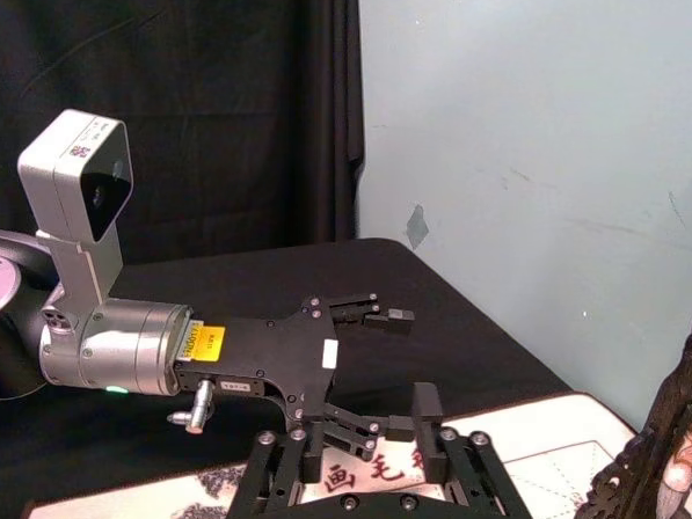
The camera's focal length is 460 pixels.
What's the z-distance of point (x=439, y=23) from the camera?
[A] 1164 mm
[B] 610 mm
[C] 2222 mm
[B] 610 mm

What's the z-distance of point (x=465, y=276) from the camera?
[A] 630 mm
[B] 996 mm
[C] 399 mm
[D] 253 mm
[A] 630 mm

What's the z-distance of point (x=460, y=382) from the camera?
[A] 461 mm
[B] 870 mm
[A] 461 mm

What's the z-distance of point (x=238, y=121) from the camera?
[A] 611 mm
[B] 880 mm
[B] 880 mm

